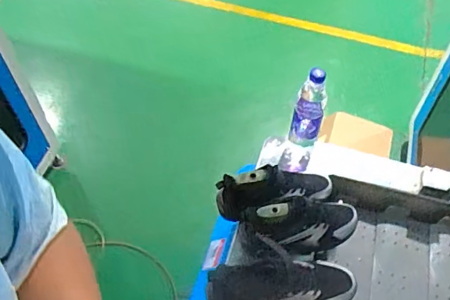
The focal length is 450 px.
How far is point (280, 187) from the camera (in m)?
0.892
